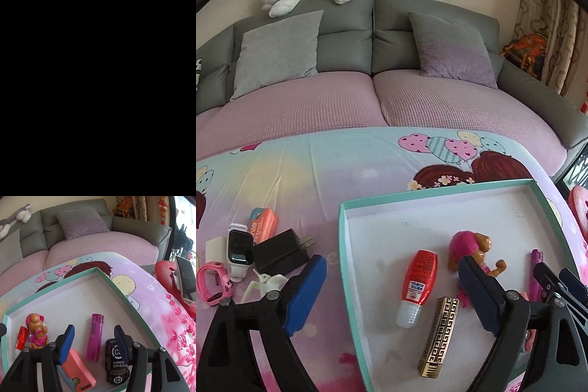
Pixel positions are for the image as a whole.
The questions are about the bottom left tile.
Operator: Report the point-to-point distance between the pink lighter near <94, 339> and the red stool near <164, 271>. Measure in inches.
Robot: 12.5 in
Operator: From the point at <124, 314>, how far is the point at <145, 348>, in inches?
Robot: 4.0 in
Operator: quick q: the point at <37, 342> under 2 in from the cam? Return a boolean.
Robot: false
